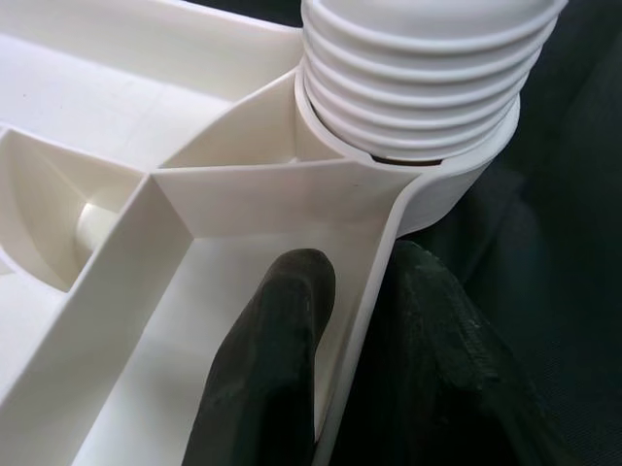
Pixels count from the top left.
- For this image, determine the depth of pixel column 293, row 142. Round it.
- 12 cm
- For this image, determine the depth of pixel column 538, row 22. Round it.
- 7 cm
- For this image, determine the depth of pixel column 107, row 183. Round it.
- 13 cm
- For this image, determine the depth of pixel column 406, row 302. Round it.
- 7 cm
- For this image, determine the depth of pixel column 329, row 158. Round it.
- 11 cm
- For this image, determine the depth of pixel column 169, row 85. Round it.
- 17 cm
